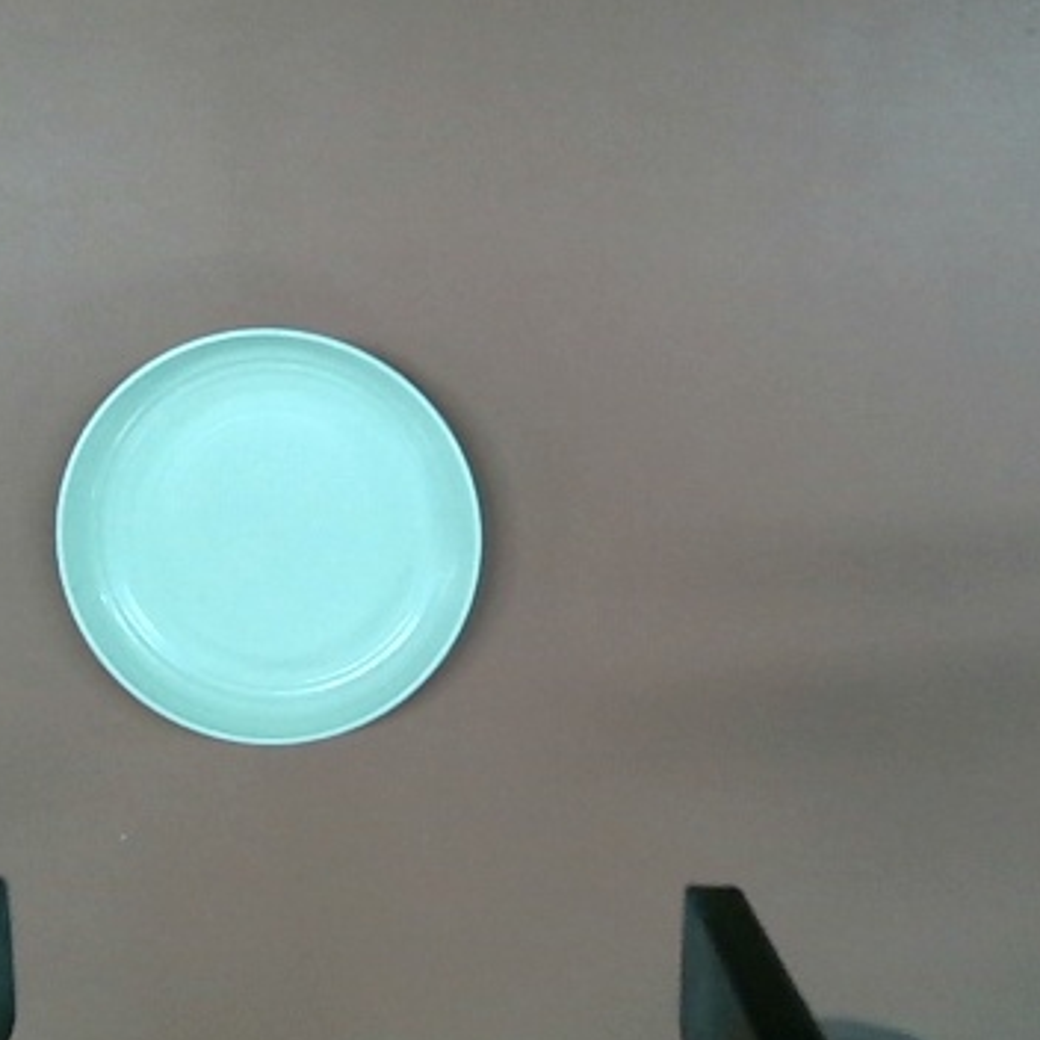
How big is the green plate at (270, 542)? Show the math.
Actual span ≈ 19.8 cm
Opposite edges: (57, 536), (480, 536)
Apparent span = 480 − 57 = 423 px
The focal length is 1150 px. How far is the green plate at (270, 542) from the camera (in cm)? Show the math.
Distance from the camera = focal length × actual span / apparent span = 1150 × 19.8 / 423 = 53.8 cm
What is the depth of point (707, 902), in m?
0.144
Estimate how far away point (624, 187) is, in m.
0.537
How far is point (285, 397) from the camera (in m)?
0.546
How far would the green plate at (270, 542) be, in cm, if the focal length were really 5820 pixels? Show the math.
Distance from the camera = focal length × actual span / apparent span = 5820 × 19.8 / 423 = 272.4 cm
